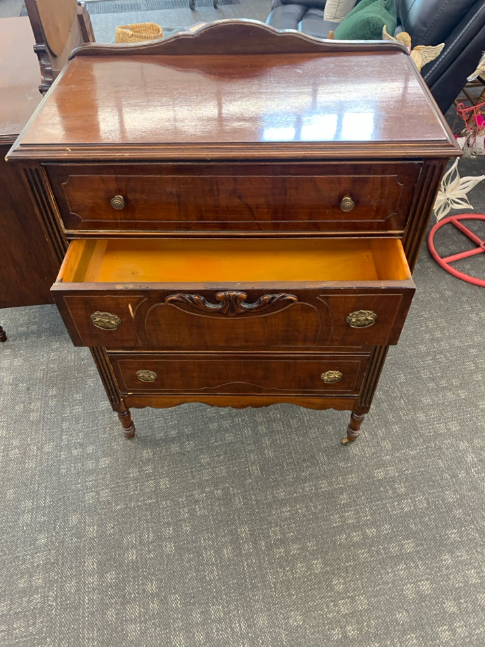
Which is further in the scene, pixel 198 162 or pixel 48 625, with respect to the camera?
pixel 48 625

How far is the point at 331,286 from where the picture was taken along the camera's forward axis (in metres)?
0.83

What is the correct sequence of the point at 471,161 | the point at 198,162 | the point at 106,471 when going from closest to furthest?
1. the point at 198,162
2. the point at 106,471
3. the point at 471,161

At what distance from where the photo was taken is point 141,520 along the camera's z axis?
1.21 meters

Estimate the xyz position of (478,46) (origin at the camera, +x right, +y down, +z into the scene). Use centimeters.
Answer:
(78, -91, 149)

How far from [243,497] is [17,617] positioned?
0.60 meters

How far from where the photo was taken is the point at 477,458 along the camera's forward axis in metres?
1.31

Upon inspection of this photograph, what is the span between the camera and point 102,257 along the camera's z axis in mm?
1064

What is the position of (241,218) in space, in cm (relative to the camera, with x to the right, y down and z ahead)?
(0, -21, 90)

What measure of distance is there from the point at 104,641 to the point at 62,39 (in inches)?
57.2

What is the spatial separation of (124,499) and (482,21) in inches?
71.9

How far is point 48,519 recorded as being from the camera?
122 cm

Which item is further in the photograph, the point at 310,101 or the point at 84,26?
the point at 84,26

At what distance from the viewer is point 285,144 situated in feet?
2.59

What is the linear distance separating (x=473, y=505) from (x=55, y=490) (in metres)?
1.15

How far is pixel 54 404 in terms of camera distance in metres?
1.45

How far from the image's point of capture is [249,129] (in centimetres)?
82

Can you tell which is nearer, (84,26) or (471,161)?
(84,26)

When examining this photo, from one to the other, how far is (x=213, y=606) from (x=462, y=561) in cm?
62

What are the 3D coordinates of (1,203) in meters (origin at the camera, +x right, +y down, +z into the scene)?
(-0.65, -0.32, 1.23)

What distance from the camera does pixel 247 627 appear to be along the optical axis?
105 centimetres

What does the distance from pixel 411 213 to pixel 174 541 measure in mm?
972

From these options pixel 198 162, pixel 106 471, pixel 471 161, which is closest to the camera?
pixel 198 162
